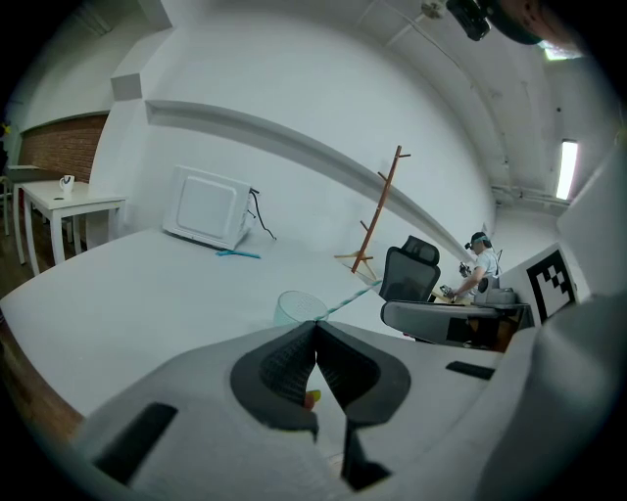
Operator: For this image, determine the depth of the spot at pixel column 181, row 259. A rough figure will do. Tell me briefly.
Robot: The distance between the lens and the spot at pixel column 181, row 259 is 33 centimeters.
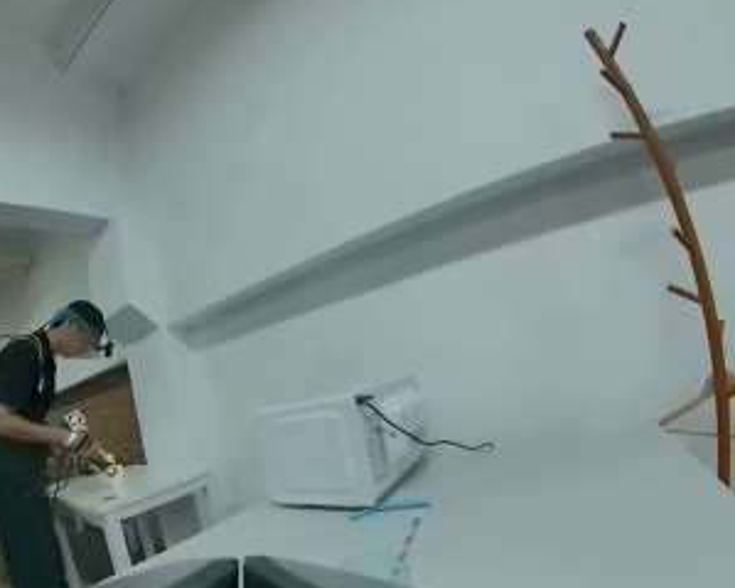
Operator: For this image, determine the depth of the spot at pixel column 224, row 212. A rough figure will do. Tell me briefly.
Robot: The distance between the lens and the spot at pixel column 224, row 212 is 154 centimeters.
